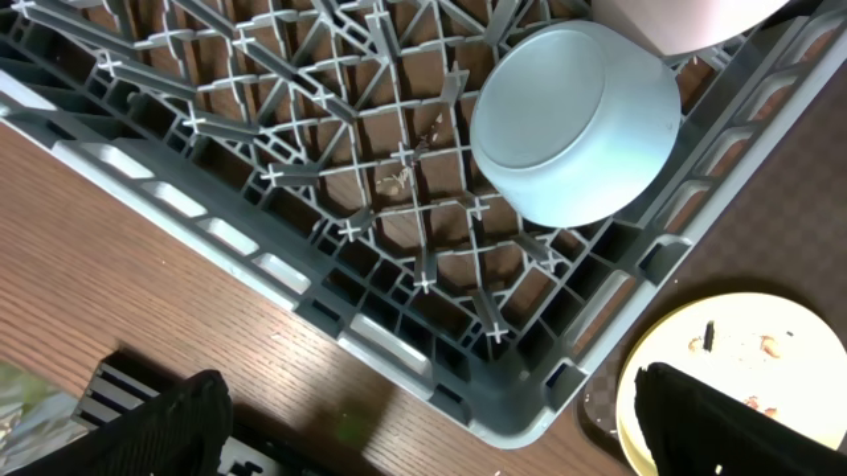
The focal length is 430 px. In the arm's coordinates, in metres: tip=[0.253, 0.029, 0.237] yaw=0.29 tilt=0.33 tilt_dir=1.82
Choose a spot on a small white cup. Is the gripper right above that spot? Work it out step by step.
Small white cup: at (575, 120)
Spot straight below the gripper: (421, 242)
Error right in the picture ≈ 0.077 m
Error up in the picture ≈ 0.077 m
Picture right, in the arm's axes = (cos(yaw), sin(yaw)) = (cos(0.29), sin(0.29)) = (0.958, 0.286)
Picture up, in the arm's axes = (-sin(yaw), cos(yaw)) = (-0.286, 0.958)
Move = error right × picture right + error up × picture up = 0.077 × (0.958, 0.286) + 0.077 × (-0.286, 0.958) = (0.052, 0.096) m
New position = tip + move = (0.253, 0.029) + (0.052, 0.096) = (0.305, 0.125) m
Length of the move = √(0.052² + 0.096²) = 0.109 m
Lined up (within 0.02 m)? 0.109 ≥ 0.02, so no
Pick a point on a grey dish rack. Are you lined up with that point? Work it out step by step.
Grey dish rack: at (115, 113)
Spot straight below the gripper: (421, 242)
Error right in the picture ≈ -0.225 m
Error up in the picture ≈ 0.094 m
Picture right, in the arm's axes = (cos(yaw), sin(yaw)) = (cos(0.29), sin(0.29)) = (0.958, 0.286)
Picture up, in the arm's axes = (-sin(yaw), cos(yaw)) = (-0.286, 0.958)
Move = error right × picture right + error up × picture up = -0.225 × (0.958, 0.286) + 0.094 × (-0.286, 0.958) = (-0.242, 0.026) m
New position = tip + move = (0.253, 0.029) + (-0.242, 0.026) = (0.011, 0.055) m
Length of the move = √((-0.242)² + 0.026²) = 0.243 m
Lined up (within 0.02 m)? 0.243 ≥ 0.02, so no
